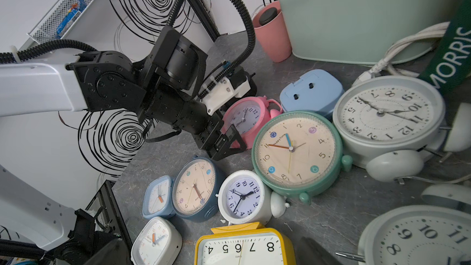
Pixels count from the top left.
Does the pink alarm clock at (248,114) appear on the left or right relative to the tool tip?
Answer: right
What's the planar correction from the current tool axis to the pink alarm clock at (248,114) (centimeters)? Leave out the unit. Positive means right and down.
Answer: (7.4, 3.3)
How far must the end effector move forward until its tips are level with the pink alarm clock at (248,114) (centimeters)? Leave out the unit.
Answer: 30.3
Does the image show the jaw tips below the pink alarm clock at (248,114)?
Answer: yes
